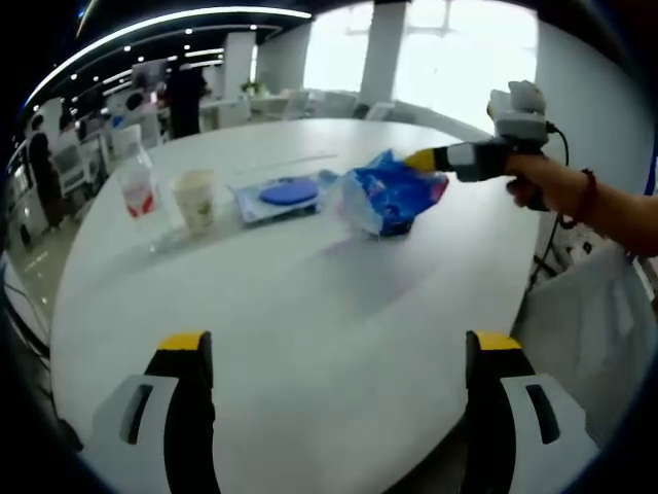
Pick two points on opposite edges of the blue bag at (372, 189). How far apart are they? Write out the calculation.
Physical size ≈ 10.3 cm
Endpoints: (343, 176), (422, 212)
Size in the image = √((422 - 343)² + (212 - 176)²) = 87 px
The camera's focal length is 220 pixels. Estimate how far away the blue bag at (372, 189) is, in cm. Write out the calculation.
Depth = focal length × physical size / size in the image = 220 × 10.3 / 87 = 26.0 cm
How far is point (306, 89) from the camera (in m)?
3.545
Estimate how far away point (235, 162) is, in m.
0.496
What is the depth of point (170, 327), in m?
0.162
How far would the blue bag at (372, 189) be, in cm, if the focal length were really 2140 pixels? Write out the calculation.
Depth = focal length × physical size / size in the image = 2140 × 10.3 / 87 = 253.4 cm
